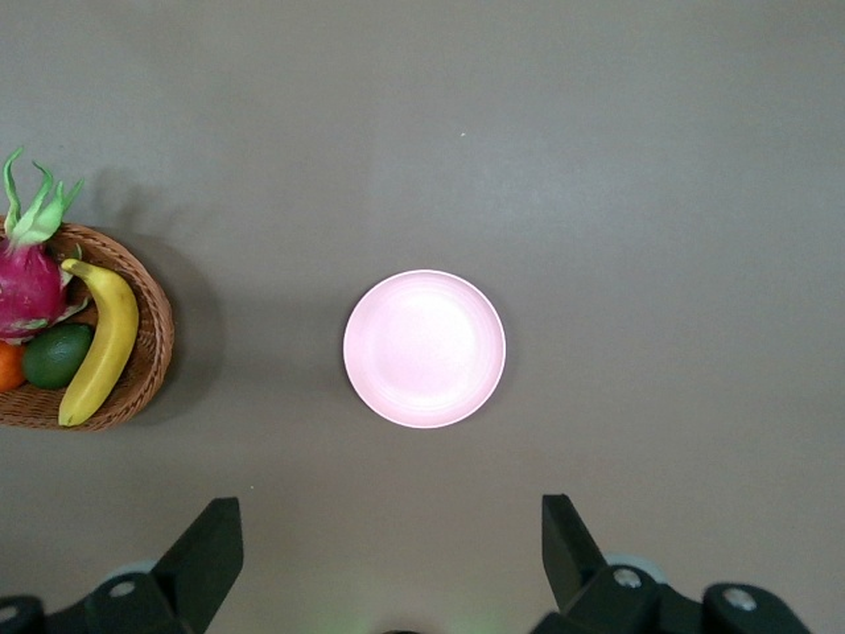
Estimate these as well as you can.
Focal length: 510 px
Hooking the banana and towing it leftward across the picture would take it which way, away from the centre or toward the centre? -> away from the centre
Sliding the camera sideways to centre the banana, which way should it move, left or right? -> left
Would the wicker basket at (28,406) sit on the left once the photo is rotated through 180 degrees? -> no
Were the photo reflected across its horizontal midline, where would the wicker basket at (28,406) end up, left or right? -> left
